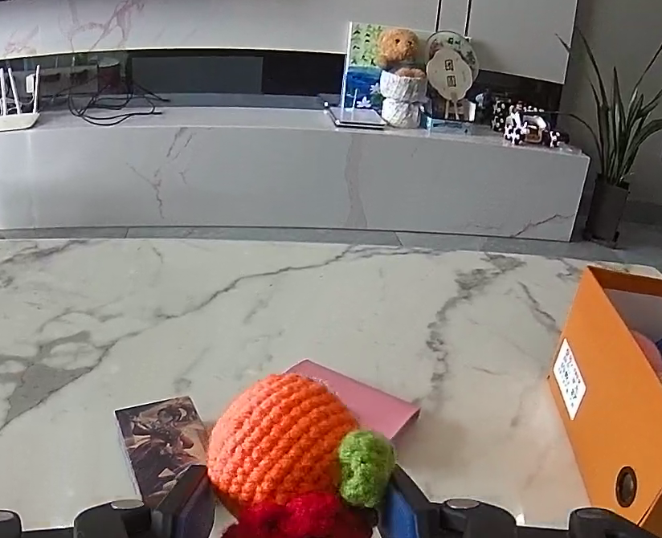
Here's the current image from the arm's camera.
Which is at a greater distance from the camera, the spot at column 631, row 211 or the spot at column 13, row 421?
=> the spot at column 631, row 211
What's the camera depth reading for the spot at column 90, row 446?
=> around 38.9 cm
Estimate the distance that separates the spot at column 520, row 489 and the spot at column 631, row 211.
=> around 214.5 cm
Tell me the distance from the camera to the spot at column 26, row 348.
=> around 48.2 cm
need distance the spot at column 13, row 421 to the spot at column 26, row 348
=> around 10.1 cm
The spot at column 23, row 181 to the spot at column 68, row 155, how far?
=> around 16.2 cm
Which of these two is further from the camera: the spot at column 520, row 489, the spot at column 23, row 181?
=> the spot at column 23, row 181
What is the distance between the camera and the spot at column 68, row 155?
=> around 156.0 cm
